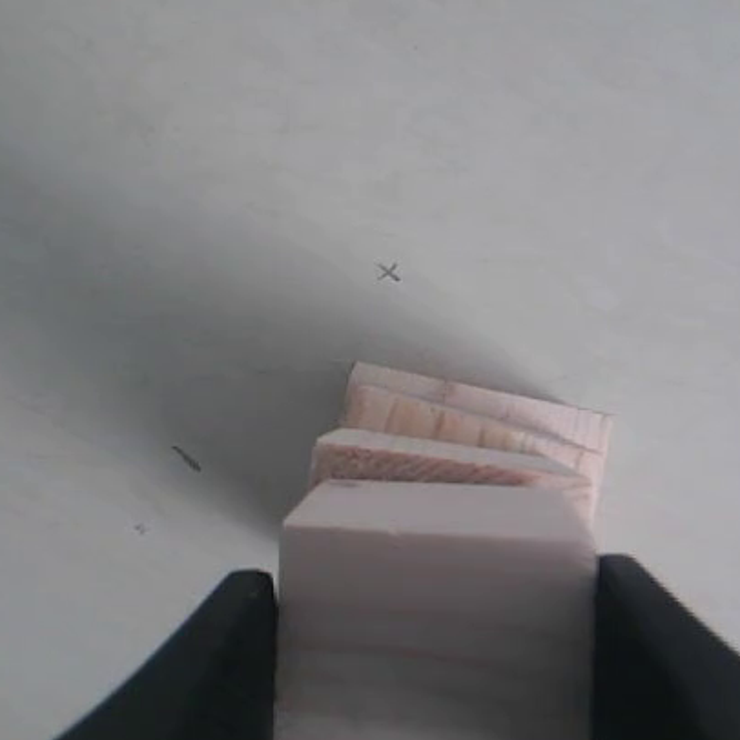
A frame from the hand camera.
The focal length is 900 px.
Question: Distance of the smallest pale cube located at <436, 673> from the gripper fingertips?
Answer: About 7 mm

